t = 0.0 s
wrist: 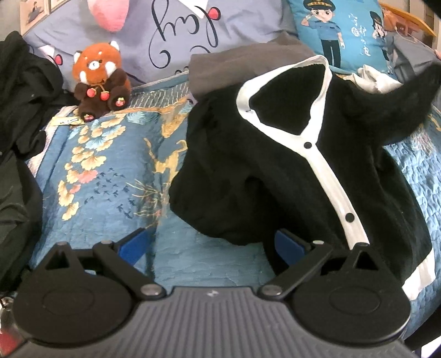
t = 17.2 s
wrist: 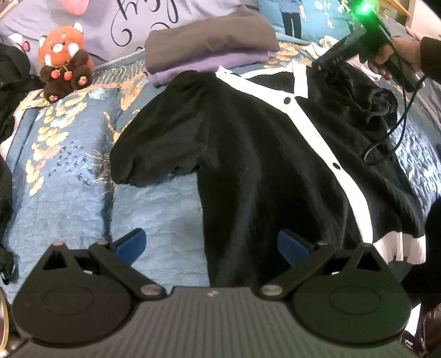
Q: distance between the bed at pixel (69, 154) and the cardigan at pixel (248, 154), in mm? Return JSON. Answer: {"answer_mm": 334}
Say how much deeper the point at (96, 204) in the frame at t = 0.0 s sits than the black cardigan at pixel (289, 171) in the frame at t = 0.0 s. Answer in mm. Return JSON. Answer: {"answer_mm": 70}
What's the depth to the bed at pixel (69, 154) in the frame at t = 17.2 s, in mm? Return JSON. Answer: {"answer_mm": 332}
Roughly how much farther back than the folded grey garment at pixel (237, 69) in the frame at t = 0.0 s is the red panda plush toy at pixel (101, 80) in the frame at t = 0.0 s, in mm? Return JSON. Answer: {"answer_mm": 108}
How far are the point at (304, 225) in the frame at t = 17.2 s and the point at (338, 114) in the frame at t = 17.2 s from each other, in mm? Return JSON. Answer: {"answer_mm": 204}
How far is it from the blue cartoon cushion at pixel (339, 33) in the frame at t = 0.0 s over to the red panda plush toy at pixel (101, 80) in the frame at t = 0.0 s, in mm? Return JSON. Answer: {"answer_mm": 696}
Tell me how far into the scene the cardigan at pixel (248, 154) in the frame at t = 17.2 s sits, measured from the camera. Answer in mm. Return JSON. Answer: {"answer_mm": 239}
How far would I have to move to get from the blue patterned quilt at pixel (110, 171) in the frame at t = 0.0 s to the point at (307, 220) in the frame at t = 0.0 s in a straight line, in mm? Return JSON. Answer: {"answer_mm": 347}
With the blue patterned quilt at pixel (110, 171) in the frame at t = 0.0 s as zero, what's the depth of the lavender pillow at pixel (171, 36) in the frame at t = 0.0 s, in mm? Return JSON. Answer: {"answer_mm": 158}
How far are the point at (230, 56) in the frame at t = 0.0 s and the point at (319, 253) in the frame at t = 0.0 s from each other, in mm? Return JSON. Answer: {"answer_mm": 450}
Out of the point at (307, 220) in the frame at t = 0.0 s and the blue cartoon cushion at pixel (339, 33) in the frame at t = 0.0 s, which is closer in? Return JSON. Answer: {"answer": "point at (307, 220) in the frame at t = 0.0 s"}
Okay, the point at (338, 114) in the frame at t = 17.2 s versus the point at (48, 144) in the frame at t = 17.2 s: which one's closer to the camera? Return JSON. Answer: {"answer": "point at (338, 114) in the frame at t = 17.2 s"}
